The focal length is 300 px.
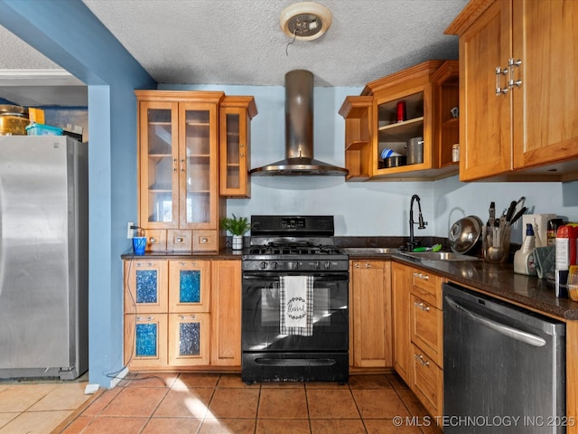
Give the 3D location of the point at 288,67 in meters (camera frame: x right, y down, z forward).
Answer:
(0.00, -1.25, 2.53)

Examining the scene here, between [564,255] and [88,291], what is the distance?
2792 millimetres

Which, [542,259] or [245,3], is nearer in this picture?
[542,259]

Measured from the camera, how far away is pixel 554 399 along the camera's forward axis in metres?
0.89

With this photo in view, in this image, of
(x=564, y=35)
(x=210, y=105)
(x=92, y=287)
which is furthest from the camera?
(x=210, y=105)

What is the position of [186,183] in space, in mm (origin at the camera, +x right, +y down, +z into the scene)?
(-843, -271, 2477)

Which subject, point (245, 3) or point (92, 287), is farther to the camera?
point (92, 287)

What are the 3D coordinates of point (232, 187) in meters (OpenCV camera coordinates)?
(-0.48, -0.25, 2.58)

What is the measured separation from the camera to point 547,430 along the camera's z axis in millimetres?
905

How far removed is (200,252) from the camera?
2389 millimetres

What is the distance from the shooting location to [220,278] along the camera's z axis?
223cm

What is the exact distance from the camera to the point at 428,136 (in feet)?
7.30

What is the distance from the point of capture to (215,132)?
247 cm

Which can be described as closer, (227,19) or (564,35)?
(564,35)

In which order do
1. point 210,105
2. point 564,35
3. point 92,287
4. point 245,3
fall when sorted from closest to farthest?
point 564,35 < point 245,3 < point 92,287 < point 210,105

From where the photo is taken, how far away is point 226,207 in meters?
2.83

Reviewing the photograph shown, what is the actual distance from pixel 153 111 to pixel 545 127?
2549mm

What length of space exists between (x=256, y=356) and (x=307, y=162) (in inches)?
59.9

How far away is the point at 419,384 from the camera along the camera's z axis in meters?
1.78

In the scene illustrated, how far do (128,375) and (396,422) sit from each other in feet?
6.09

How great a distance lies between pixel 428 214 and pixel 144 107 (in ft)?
8.85

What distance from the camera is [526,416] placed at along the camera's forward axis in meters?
0.98

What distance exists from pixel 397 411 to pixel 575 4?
2.07 m
